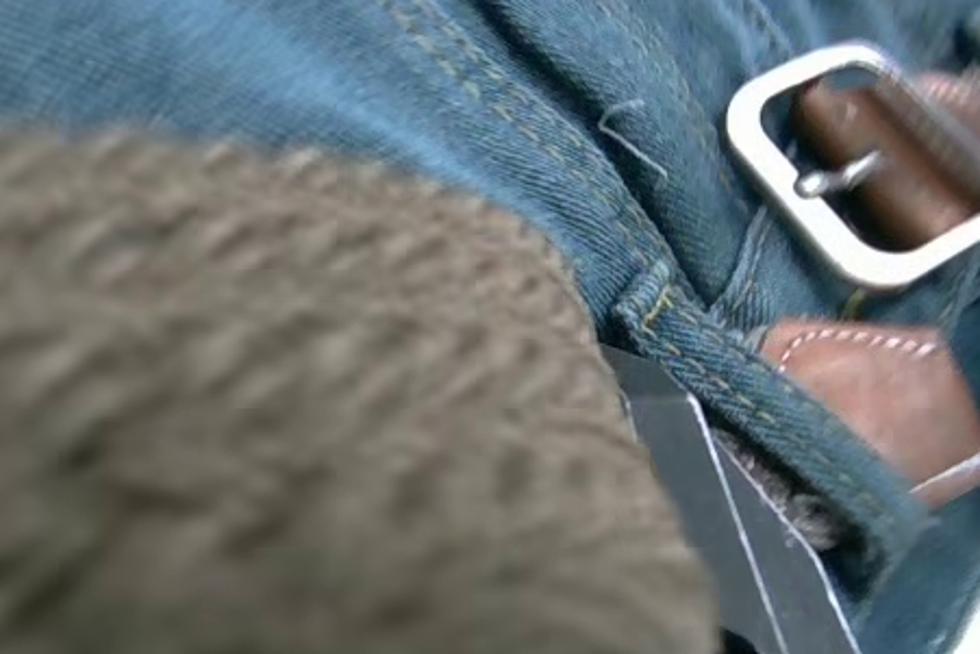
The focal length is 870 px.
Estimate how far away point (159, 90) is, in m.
0.086
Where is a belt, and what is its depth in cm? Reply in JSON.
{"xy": [937, 161], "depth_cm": 17.2}
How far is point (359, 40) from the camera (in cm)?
10.7
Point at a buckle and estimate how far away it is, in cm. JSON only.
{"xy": [796, 194], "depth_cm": 15.3}
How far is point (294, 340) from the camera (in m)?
0.071
